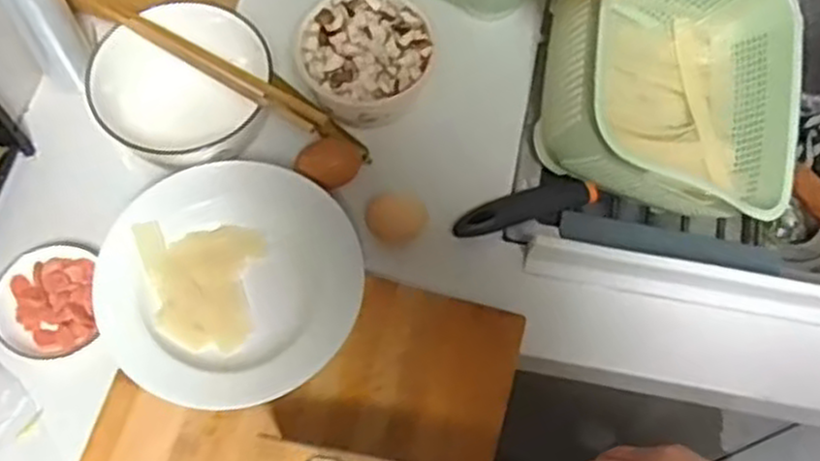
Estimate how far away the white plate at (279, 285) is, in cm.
61.7
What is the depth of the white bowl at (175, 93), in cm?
65.9
